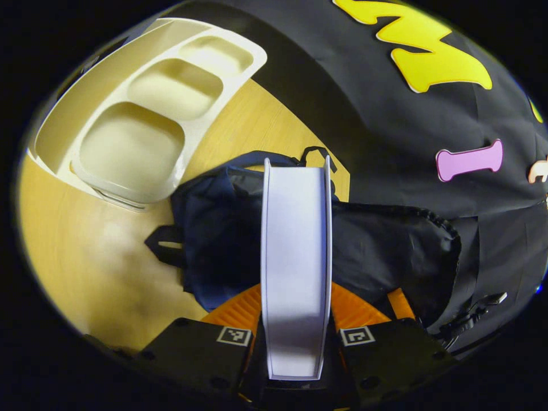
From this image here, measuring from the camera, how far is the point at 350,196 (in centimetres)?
71.1

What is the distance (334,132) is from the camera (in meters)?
0.489

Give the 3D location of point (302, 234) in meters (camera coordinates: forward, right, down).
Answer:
(0.110, 0.018, 0.020)

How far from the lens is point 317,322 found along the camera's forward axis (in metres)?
0.090

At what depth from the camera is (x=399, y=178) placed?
56.4cm

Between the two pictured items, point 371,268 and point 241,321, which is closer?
point 241,321

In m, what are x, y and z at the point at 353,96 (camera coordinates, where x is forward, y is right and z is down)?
(0.334, 0.183, -0.306)

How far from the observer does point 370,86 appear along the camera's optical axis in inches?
11.36

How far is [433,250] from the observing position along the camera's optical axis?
0.157 meters

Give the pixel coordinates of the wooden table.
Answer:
(84, 268)

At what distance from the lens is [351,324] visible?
2.78 inches

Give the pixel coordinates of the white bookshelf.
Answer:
(142, 113)

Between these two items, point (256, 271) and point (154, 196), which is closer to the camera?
point (154, 196)

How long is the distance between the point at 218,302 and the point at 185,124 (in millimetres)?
261

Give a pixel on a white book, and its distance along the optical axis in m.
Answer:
(295, 257), 0.106 m

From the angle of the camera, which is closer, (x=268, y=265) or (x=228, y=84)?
(x=268, y=265)

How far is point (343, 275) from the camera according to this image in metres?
0.242

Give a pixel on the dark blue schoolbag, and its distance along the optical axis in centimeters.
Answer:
[216,228], 24.0 centimeters

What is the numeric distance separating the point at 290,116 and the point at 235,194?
0.349 metres

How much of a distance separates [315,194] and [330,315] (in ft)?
0.297

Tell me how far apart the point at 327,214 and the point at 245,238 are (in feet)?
0.550
